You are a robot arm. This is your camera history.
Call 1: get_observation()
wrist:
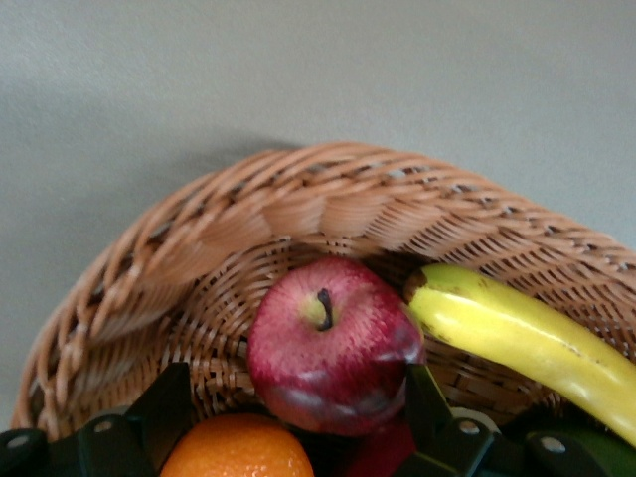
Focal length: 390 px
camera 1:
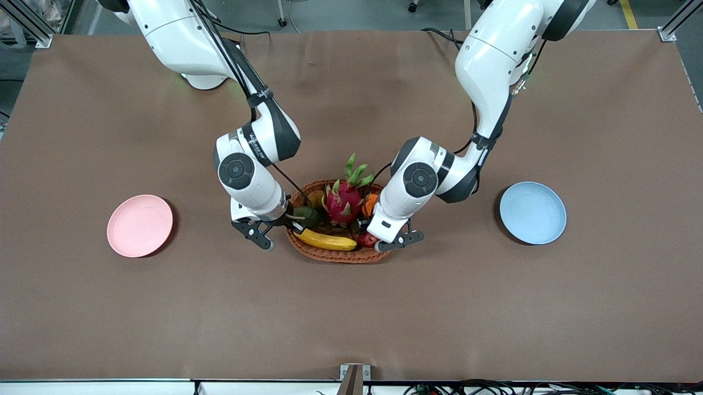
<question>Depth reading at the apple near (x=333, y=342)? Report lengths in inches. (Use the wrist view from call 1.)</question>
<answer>The apple near (x=333, y=342) sits about 5.7 inches away.</answer>
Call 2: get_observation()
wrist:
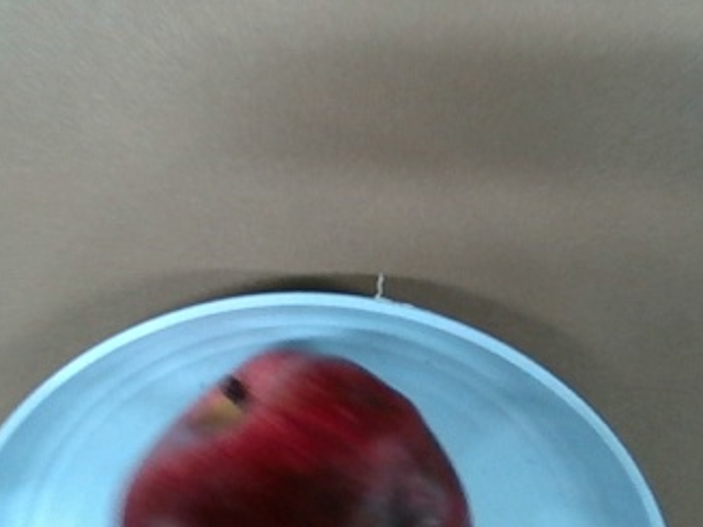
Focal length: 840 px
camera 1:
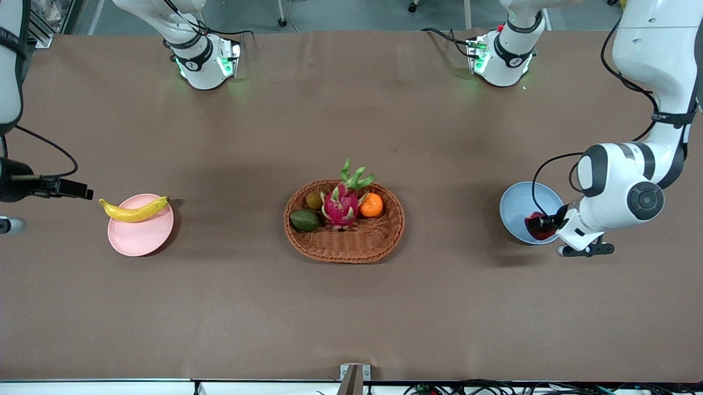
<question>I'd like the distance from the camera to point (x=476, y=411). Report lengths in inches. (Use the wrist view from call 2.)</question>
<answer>It's roughly 8.7 inches from the lens.</answer>
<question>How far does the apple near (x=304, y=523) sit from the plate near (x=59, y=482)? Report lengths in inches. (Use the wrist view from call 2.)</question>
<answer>I'd say 3.0 inches.</answer>
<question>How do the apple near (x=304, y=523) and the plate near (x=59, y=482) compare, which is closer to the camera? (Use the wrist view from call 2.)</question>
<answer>The apple is closest.</answer>
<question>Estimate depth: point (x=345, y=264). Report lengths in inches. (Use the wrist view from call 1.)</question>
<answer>6.3 inches from the camera.</answer>
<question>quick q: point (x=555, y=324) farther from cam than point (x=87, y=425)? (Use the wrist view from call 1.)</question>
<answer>Yes.</answer>
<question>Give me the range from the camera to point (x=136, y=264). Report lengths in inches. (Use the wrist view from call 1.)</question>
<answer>The camera is 4.9 inches from point (x=136, y=264).</answer>
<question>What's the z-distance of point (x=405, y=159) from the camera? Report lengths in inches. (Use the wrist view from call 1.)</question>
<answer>It's about 5.6 inches away.</answer>
